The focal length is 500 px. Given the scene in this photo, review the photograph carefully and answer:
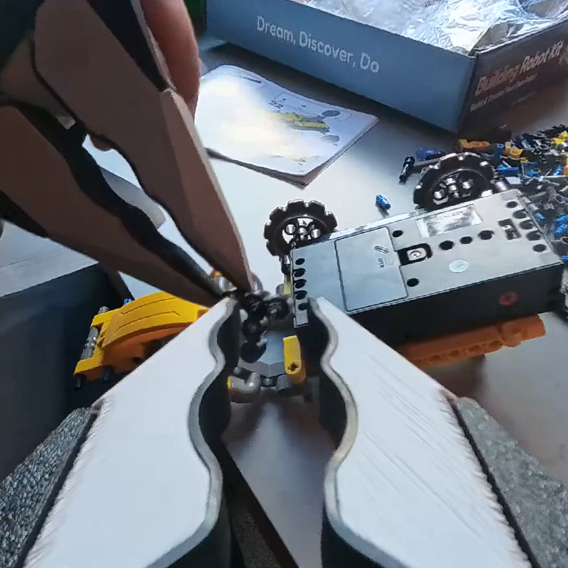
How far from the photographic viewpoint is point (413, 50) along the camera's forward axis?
1.369 feet

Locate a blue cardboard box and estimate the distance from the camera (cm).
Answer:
[355,53], 45.8 cm

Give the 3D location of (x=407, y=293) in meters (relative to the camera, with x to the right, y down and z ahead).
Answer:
(0.049, 0.006, 0.201)

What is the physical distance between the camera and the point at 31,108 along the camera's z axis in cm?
16.9

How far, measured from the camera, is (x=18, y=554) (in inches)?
2.47

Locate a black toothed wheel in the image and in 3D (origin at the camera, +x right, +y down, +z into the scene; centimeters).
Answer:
(298, 225), at (0.8, -2.7, 27.1)

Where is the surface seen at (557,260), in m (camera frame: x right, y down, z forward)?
(0.102, -0.006, 0.190)

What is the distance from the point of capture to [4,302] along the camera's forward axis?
1.310ft

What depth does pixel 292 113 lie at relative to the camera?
46.1 cm

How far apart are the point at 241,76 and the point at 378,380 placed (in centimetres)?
46.6

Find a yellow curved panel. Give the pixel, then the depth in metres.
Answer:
(135, 327), 0.231 metres

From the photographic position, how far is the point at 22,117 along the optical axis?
0.165 meters

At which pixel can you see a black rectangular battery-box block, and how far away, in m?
(426, 269), 0.209 m

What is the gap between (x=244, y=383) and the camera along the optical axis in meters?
0.218

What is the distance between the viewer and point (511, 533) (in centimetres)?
6.7

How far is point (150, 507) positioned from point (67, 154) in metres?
0.132
